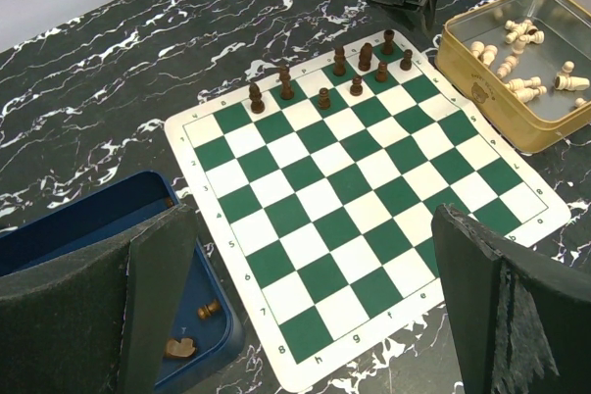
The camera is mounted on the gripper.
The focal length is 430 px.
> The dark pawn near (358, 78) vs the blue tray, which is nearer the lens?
The blue tray is nearer the lens.
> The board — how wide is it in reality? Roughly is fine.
Just about 34cm.
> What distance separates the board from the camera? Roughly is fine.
About 46cm from the camera.
